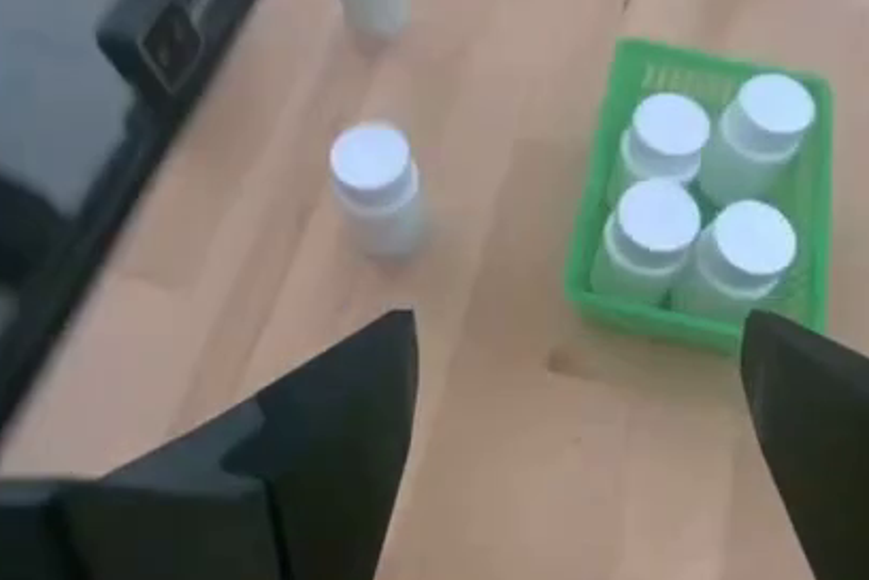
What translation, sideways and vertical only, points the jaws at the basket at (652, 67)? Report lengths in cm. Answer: 6.4 right, 1.1 up
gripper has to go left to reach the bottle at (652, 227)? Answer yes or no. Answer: No
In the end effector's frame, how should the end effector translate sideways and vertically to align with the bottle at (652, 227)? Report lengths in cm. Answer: 4.9 right, 4.4 down
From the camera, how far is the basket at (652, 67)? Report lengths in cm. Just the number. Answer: 37.1
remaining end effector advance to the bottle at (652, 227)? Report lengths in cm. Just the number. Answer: 18.4
